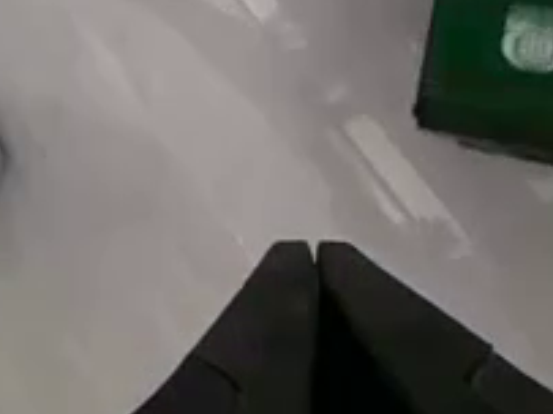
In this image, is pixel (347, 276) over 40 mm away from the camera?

yes

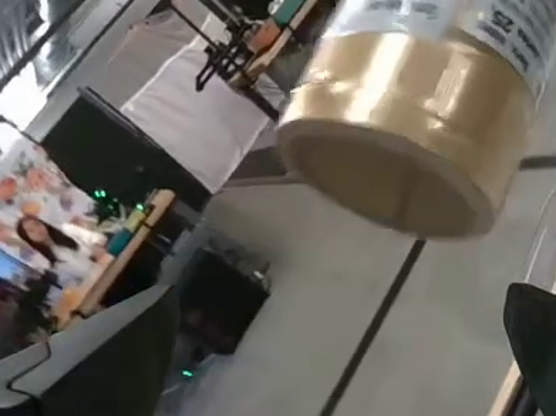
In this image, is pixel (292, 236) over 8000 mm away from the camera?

no

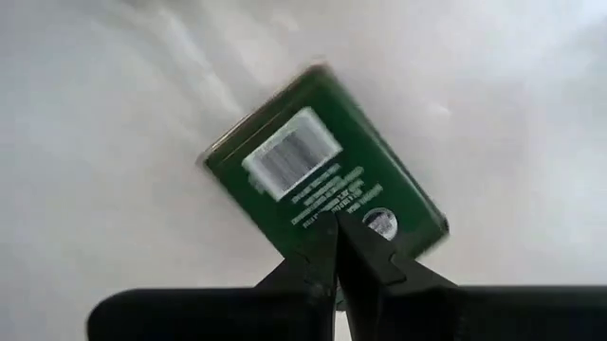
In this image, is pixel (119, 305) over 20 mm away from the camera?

yes

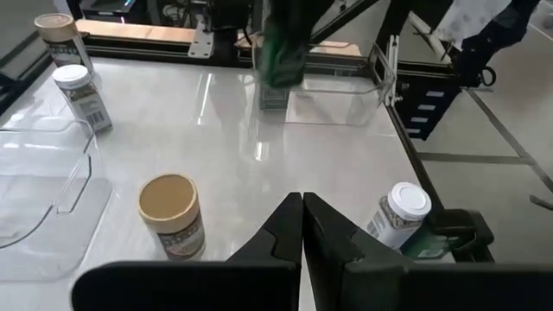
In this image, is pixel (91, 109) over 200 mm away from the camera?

yes

